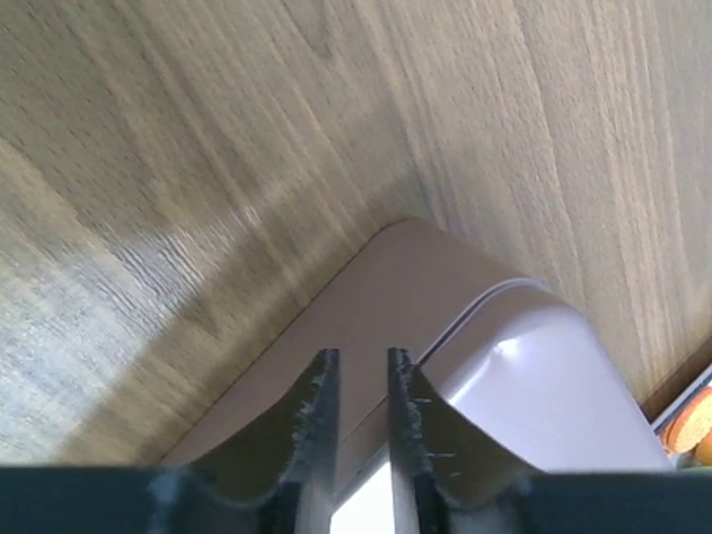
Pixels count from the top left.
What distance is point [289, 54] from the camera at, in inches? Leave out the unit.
6.6

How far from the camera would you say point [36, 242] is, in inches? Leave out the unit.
6.0

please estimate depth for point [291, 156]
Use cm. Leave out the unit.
17.9

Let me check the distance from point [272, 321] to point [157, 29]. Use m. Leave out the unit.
0.091

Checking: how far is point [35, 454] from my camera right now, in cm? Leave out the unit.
17.2

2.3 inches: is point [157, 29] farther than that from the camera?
yes

